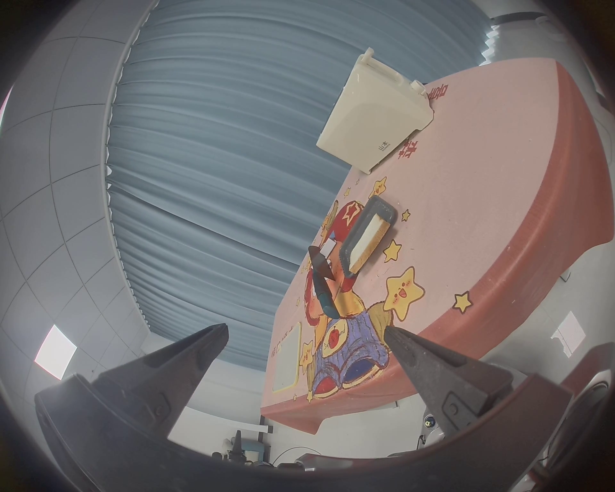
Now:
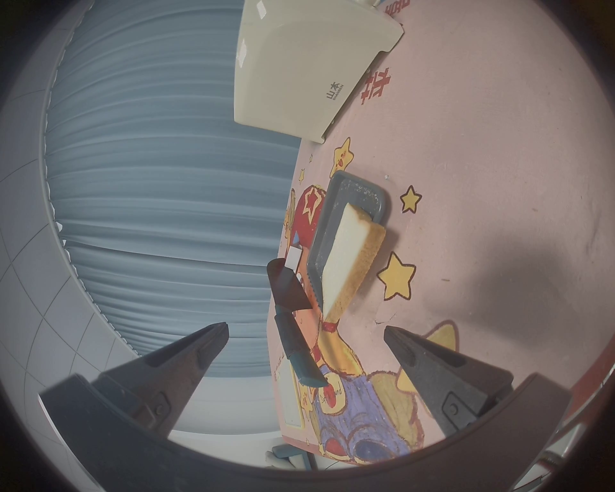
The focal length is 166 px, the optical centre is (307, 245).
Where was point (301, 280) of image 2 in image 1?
[330, 263]
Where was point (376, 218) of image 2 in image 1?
[388, 221]
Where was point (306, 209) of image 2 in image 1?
[345, 216]
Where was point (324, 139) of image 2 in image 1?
[370, 172]
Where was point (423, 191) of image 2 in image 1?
[412, 212]
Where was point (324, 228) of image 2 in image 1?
[358, 228]
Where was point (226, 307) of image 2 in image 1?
[240, 288]
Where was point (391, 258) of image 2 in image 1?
[391, 242]
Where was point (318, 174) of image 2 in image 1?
[360, 194]
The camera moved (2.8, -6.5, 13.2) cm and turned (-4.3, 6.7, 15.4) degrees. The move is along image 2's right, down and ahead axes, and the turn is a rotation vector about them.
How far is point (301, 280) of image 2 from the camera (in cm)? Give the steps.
Match in image 1: (330, 263)
Lens distortion: small
Corrected for the turn = (330, 263) rotated by (4.3, -6.7, -15.4) degrees = (313, 246)
Shift in y = 246 - 280 = -34 px
Pixels from centre = 246 - 245 = 1 px
Depth = (focal length * move down - pixels from centre * move ahead) / shift = (166 * (-6.5) - 1 * 13.2) / (-34) = (-1079 - 13.2) / (-34) = -1092.2 / (-34) = 32.1 cm
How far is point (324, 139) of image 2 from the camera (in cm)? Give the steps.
Match in image 1: (370, 172)
Lens distortion: too large to triangulate
Estimated depth ~ 26.0 cm
